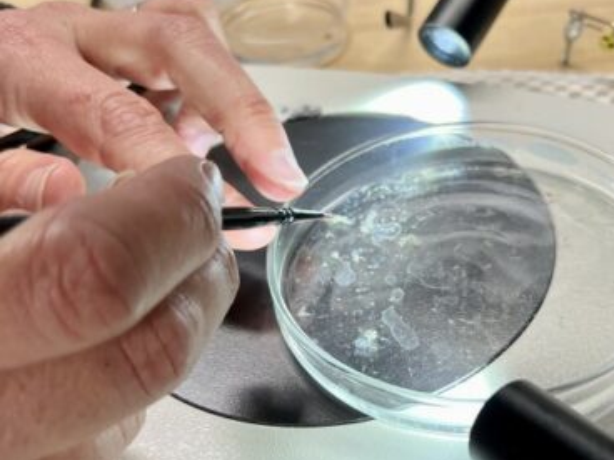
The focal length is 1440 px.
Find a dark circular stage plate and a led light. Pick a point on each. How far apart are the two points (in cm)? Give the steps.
Dark circular stage plate: at (251, 319), depth: about 35.3 cm
Led light: at (446, 45), depth: about 42.5 cm
Gap in the image plane: about 9.3 cm
Depth gap = 42.5 - 35.3 = 7.2 cm
Distance = sqrt(gap in the image plane^2 + depth gap^2) = sqrt(9.3^2 + 7.2^2) = 11.8 cm
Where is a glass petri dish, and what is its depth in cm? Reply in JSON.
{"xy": [478, 274], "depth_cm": 36.5}
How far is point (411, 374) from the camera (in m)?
0.34
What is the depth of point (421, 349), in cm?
34.7
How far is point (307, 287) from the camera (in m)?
0.37
